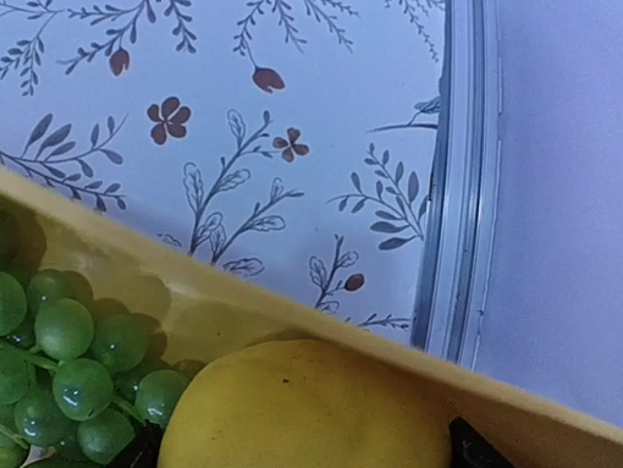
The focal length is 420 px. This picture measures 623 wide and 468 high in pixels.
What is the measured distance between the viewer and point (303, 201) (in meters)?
0.150

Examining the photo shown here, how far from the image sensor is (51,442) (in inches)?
3.90

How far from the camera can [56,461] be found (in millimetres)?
107

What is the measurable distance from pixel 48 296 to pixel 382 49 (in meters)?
0.151

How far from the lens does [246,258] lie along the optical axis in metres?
0.146

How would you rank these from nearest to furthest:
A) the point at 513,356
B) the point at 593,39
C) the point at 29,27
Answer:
1. the point at 29,27
2. the point at 593,39
3. the point at 513,356

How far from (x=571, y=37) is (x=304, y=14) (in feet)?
0.426

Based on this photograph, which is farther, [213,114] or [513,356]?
[513,356]

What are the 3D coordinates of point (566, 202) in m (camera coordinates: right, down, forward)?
(0.122, -0.015, 0.174)

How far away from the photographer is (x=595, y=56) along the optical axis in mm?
147

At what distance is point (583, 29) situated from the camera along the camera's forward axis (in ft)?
0.495

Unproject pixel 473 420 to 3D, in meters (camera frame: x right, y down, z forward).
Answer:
(0.038, 0.044, 0.086)

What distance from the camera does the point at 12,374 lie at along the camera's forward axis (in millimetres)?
96

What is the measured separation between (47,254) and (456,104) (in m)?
0.177

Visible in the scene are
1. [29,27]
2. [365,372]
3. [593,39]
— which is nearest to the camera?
[365,372]

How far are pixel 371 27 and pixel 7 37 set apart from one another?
5.92 inches

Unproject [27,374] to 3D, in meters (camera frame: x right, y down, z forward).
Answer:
(-0.086, 0.043, 0.101)

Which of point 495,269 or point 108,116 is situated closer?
point 108,116

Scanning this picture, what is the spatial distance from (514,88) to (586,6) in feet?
0.225

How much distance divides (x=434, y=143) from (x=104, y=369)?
14.4 centimetres

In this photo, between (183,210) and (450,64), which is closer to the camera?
(183,210)

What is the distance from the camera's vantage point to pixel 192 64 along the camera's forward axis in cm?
14.0

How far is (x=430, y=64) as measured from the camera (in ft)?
0.523
